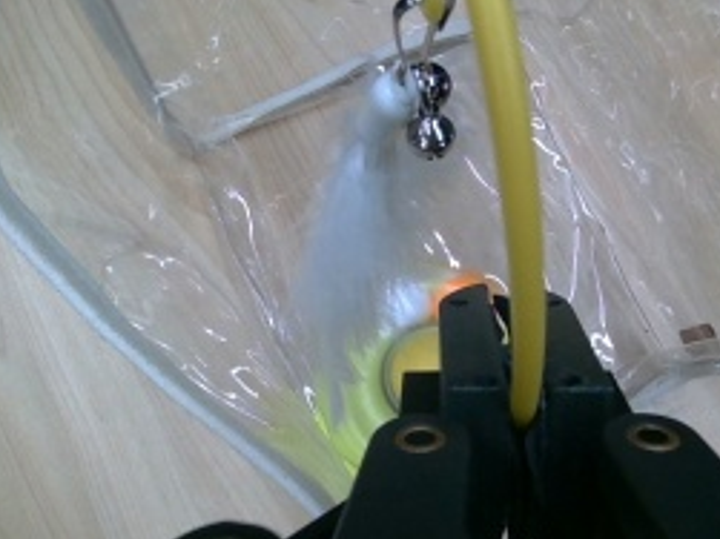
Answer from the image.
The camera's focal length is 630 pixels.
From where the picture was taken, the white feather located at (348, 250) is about 13.6 inches away.
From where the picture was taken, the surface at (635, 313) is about 13.3 inches away.
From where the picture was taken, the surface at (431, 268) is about 13.6 inches away.
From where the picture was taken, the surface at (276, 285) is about 13.5 inches away.
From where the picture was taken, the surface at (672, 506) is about 2.2 inches away.
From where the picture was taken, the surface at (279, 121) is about 14.2 inches away.
